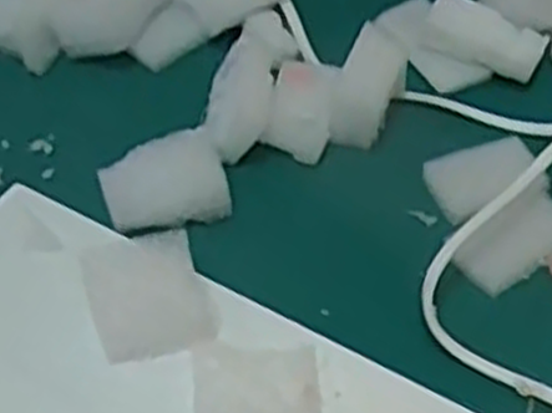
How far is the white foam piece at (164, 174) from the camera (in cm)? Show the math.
Edges: (105, 202), (224, 169)
True size ≈ 4.8 cm
Size in the image = √((224 - 105)² + (202 - 169)²) = 123 px
Focal length ≈ 1000 px
Distance = focal length × true size / size in the image = 1000 × 4.8 / 123 = 39.0 cm
